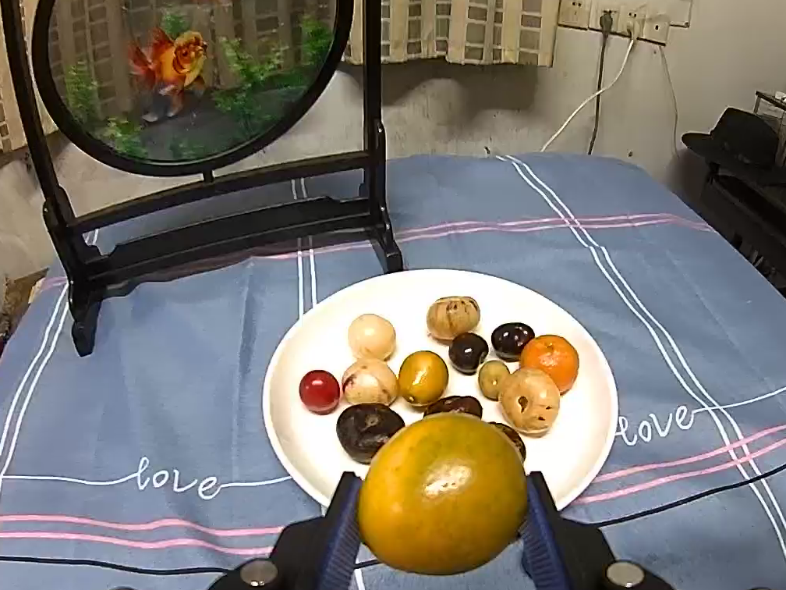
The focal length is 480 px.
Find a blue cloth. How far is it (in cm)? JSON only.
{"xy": [129, 455], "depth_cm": 30.8}
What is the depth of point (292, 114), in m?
0.398
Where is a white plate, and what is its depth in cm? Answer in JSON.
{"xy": [576, 444], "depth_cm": 32.9}
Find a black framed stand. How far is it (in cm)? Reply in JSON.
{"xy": [95, 275], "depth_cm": 42.0}
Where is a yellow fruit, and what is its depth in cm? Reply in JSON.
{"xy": [441, 504], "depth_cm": 9.9}
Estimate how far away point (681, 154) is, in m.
1.252
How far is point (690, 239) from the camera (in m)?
0.538
